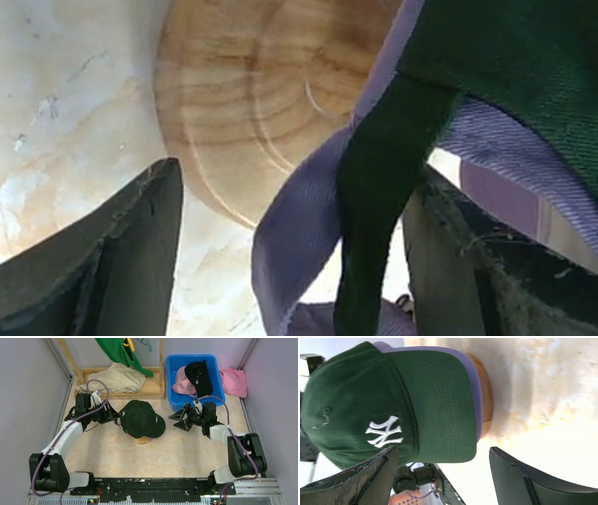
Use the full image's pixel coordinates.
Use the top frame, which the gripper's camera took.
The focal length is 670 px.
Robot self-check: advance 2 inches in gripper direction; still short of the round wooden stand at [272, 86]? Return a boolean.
true

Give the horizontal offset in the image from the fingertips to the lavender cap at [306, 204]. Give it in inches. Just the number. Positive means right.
0.1

